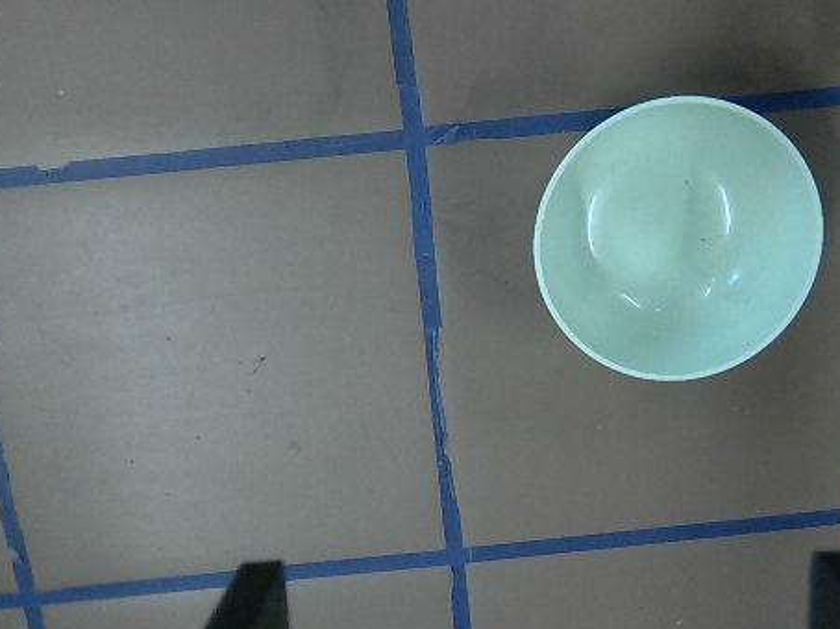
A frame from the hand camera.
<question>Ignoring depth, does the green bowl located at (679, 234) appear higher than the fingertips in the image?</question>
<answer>Yes.</answer>
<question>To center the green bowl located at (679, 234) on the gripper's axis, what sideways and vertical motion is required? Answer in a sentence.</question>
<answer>Shift 93 mm right and 42 mm up.</answer>
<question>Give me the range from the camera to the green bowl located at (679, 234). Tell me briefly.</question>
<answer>453 mm.</answer>
